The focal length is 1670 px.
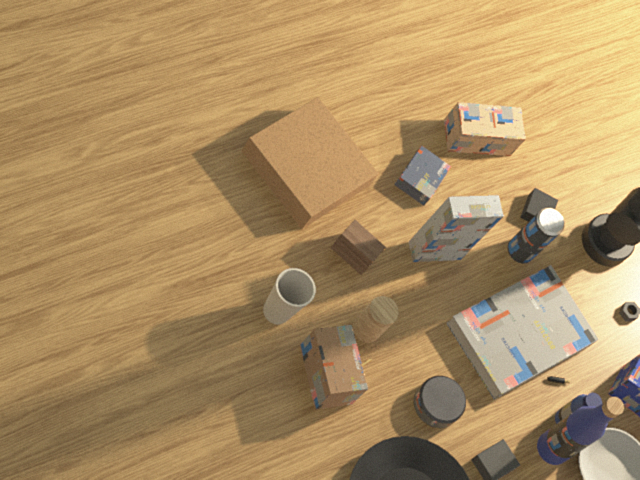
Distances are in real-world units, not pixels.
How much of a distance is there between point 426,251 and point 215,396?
46.4cm

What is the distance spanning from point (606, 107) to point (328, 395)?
902 millimetres

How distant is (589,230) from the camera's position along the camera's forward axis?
9.981 feet

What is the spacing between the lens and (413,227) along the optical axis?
2963mm

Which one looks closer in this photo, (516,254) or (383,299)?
(383,299)

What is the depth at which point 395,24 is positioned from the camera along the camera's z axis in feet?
10.281

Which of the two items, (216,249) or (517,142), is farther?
(517,142)

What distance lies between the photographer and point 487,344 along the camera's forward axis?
287.5 cm

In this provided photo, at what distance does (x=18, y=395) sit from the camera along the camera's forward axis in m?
2.606

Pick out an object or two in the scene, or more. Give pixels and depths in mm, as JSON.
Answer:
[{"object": "bottle", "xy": [577, 431], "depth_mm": 2736}, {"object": "box", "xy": [333, 366], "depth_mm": 2711}]

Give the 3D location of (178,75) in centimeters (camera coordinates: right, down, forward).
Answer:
(-24.9, -29.0, 293.7)

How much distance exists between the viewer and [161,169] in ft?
9.350

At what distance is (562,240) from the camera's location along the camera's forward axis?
3054 millimetres

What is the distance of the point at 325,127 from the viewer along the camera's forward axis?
2926 mm

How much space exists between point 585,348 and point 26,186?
3.352ft

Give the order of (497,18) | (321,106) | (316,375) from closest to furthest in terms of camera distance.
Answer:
(316,375), (321,106), (497,18)

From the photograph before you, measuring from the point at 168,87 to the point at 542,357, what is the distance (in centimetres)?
80.5

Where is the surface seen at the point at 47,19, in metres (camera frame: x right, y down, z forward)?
(-0.474, -0.383, 2.899)
